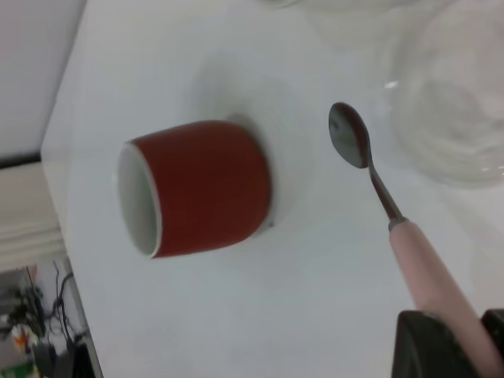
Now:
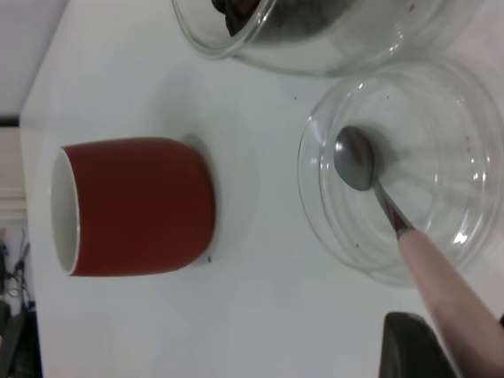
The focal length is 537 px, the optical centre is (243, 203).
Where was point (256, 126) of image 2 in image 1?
[302, 87]
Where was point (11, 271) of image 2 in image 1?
[50, 310]
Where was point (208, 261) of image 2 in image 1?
[270, 226]
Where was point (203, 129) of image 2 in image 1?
[246, 107]
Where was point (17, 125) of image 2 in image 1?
[39, 160]
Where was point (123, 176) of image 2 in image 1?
[187, 158]
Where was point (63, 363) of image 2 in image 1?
[130, 376]
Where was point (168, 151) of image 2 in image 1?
[219, 131]
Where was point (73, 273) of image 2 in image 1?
[155, 255]
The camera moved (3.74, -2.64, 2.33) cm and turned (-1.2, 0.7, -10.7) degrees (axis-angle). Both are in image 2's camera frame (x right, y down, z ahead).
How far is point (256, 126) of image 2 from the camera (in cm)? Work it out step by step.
In image 1: (302, 87)
Lens distortion: small
Without the rotation = (302, 87) rotated by (1.2, -0.7, 10.7) degrees = (317, 88)
Parallax in x = 317 - 256 = 61 px
Pixels from centre = 317 - 243 = 74 px
Depth = (focal length · move right - pixels from centre · move ahead) / parallax = (537 · 3.74 - 74 · 2.33) / 61 = (2008.38 - 172.42) / 61 = 1835.96 / 61 = 30.1 cm
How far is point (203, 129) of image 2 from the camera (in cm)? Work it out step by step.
In image 1: (246, 107)
Lens distortion: small
Without the rotation = (246, 107) rotated by (1.2, -0.7, 10.7) degrees = (258, 97)
Parallax in x = 258 - 203 = 55 px
Pixels from centre = 258 - 243 = 15 px
Depth = (focal length · move right - pixels from centre · move ahead) / parallax = (537 · 3.74 - 15 · 2.33) / 55 = (2008.38 - 34.95) / 55 = 1973.43 / 55 = 35.9 cm
